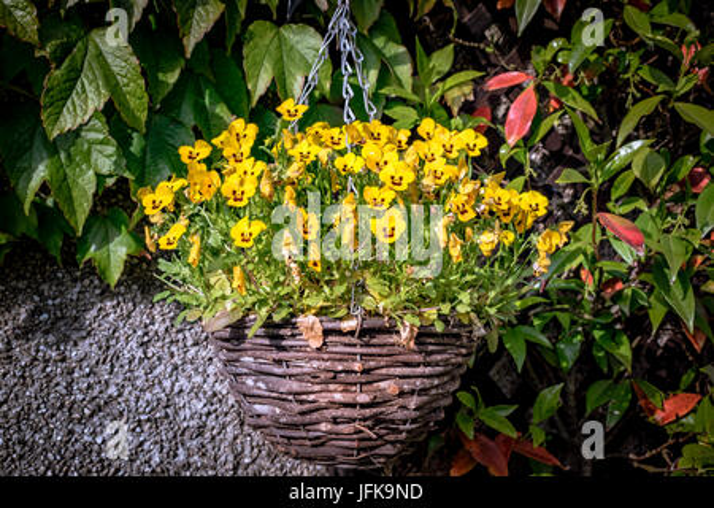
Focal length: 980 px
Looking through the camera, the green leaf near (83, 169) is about 48.8 inches away.
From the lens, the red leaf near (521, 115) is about 54.0 inches away.
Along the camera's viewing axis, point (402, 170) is 40.9 inches out.
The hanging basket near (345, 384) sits 41.3 inches from the camera.
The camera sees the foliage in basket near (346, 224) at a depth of 40.4 inches.
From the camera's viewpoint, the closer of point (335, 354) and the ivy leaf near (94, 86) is point (335, 354).
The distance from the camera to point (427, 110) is 55.3 inches.
